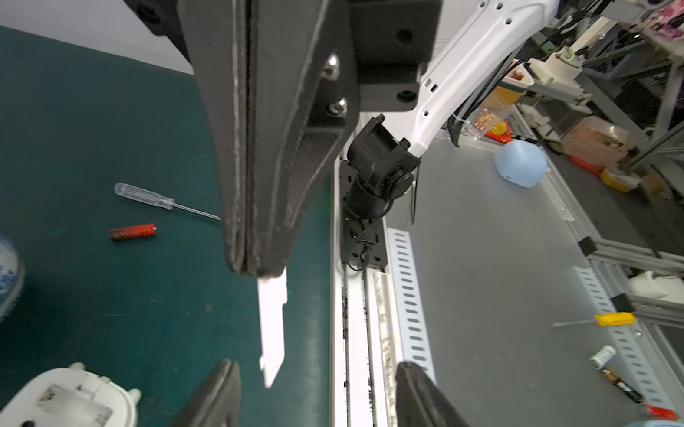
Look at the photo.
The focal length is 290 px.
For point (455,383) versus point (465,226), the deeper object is point (465,226).
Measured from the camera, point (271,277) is 8.8 cm away.
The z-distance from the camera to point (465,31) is 33.2 cm.
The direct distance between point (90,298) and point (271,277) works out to 32.3 cm.
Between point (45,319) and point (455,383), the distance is 45.8 cm.
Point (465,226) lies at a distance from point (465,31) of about 31.9 cm.
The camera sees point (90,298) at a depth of 28.8 cm.
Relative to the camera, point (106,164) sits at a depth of 38.5 cm.
